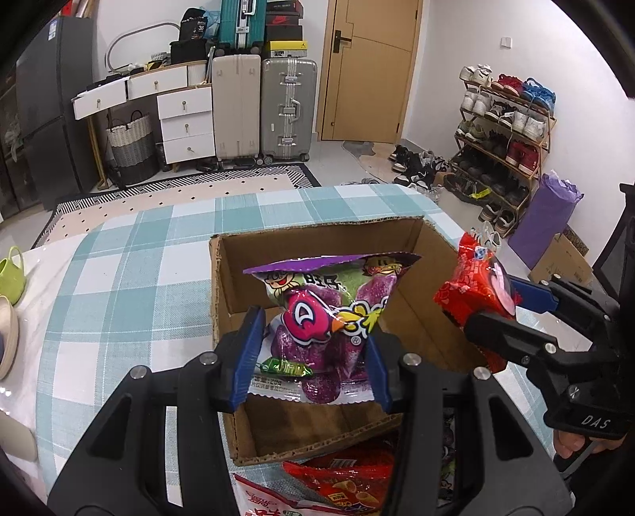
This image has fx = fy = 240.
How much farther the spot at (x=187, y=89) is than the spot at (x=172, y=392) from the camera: 1199 mm.
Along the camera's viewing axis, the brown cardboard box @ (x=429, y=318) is 242 mm out.
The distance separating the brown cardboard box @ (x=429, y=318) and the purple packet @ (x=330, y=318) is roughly 188 mm.
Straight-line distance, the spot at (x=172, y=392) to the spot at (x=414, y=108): 3181 mm.
